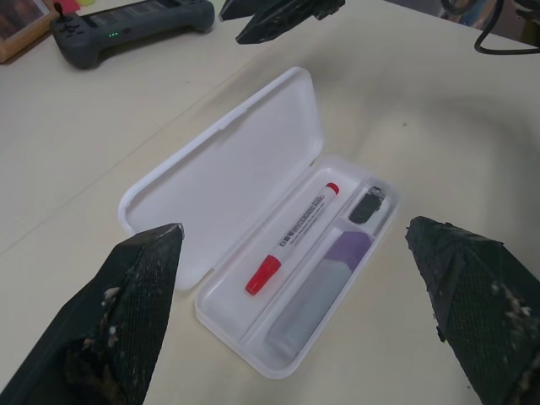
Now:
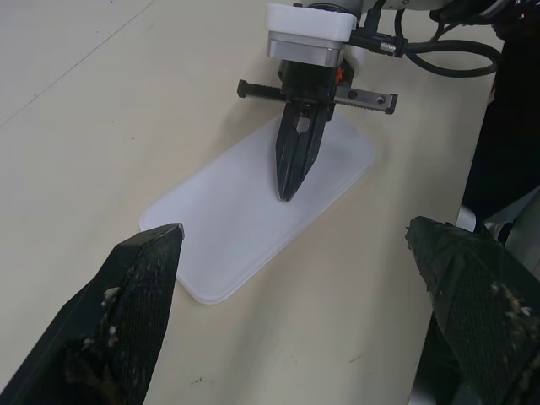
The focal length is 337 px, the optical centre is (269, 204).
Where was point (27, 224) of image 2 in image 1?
hidden
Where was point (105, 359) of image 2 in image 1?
on the gripper
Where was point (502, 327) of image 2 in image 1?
on the gripper
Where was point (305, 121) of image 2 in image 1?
moved
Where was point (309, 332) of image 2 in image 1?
out of view
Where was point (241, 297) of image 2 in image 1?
[305, 377]
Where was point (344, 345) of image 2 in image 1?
out of view
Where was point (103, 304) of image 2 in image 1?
on the gripper
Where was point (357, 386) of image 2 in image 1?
out of view
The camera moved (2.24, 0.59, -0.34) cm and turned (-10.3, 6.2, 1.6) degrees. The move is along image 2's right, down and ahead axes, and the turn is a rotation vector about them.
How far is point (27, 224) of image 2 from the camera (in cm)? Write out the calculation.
Same point in image 1: hidden, so can't triangulate
Estimated depth ≈ 25.3 cm
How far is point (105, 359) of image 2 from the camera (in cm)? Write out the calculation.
Same point in image 1: it moves with the camera, so can't triangulate
Estimated depth ≈ 5.8 cm
